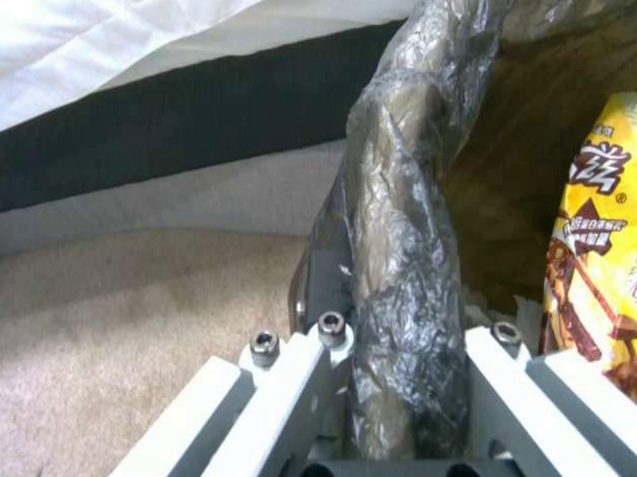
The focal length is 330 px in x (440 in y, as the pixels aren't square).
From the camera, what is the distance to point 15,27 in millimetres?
295

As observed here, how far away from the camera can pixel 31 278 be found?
654 mm

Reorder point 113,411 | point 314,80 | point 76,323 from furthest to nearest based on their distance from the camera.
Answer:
point 76,323
point 113,411
point 314,80

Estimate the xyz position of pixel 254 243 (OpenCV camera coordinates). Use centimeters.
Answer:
(-12.4, 0.7, 64.5)

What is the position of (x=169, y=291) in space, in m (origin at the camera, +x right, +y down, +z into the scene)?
(-0.275, 0.074, 0.607)

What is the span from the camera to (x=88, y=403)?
0.51 metres

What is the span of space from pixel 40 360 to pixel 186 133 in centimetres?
41.2

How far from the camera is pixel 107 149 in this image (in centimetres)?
45.0

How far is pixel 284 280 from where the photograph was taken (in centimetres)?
59.8

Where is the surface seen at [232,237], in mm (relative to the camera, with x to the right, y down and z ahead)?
(-171, -1, 657)

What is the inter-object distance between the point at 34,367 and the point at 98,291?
0.13 meters

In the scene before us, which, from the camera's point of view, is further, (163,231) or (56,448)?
(163,231)

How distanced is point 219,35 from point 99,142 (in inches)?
8.52

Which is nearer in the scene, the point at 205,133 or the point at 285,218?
the point at 205,133

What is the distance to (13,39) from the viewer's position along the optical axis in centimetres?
30.1

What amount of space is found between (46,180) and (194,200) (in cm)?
22.0

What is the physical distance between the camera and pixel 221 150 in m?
0.48

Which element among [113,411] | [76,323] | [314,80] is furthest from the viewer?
[76,323]

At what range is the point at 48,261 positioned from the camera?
2.205 feet

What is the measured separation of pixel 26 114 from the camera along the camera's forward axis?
1.142 ft

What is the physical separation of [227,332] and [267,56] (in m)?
0.33

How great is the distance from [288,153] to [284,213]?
11.3 cm

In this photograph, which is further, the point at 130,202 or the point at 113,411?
the point at 130,202
